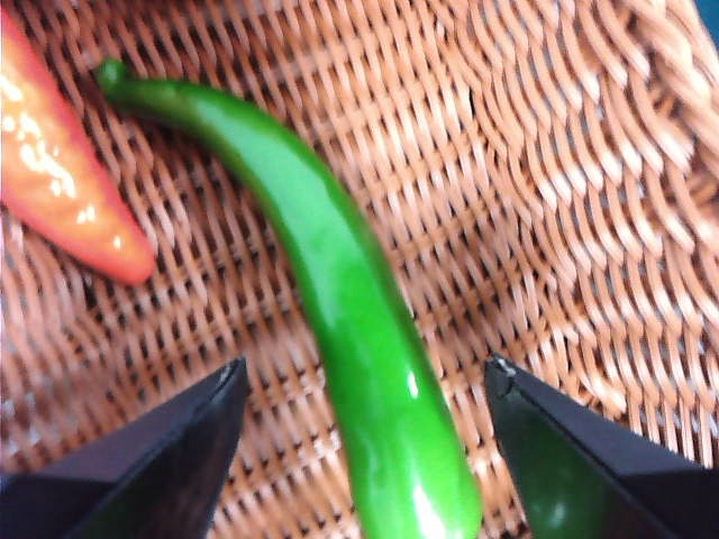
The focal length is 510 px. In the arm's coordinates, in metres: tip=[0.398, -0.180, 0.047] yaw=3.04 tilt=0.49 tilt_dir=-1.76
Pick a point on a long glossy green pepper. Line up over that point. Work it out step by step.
Long glossy green pepper: pixel (338, 270)
Going straight down, the gripper lands at: (367, 373)
Offset right in the picture: about -0.007 m
Offset up in the picture: about 0.024 m
Picture right, in the arm's axes = (cos(yaw), sin(yaw)) = (cos(3.04), sin(3.04)) = (-0.995, 0.101)
Picture up, in the arm's axes = (-sin(yaw), cos(yaw)) = (-0.101, -0.995)
Move = offset right * picture right + offset up * picture up = -0.007 * (-0.995, 0.101) + 0.024 * (-0.101, -0.995) = (0.005, -0.025) m
Target = tip + move = (0.398, -0.180) + (0.005, -0.025) = (0.403, -0.205) m
Distance to move = sqrt(0.005^2 + (-0.025)^2) = 0.025 m
Lined up already (within 0.02 m)? 0.025 >= 0.02, so no
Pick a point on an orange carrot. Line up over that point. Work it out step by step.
Orange carrot: pixel (57, 191)
Going straight down, the gripper lands at: (367, 373)
Offset right in the picture: about -0.077 m
Offset up in the picture: about 0.045 m
Picture right, in the arm's axes = (cos(yaw), sin(yaw)) = (cos(3.04), sin(3.04)) = (-0.995, 0.101)
Picture up, in the arm's axes = (-sin(yaw), cos(yaw)) = (-0.101, -0.995)
Move = offset right * picture right + offset up * picture up = -0.077 * (-0.995, 0.101) + 0.045 * (-0.101, -0.995) = (0.072, -0.053) m
Target = tip + move = (0.398, -0.180) + (0.072, -0.053) = (0.470, -0.233) m
Distance to move = sqrt(0.072^2 + (-0.053)^2) = 0.089 m
Lined up already (within 0.02 m)? 0.089 >= 0.02, so no
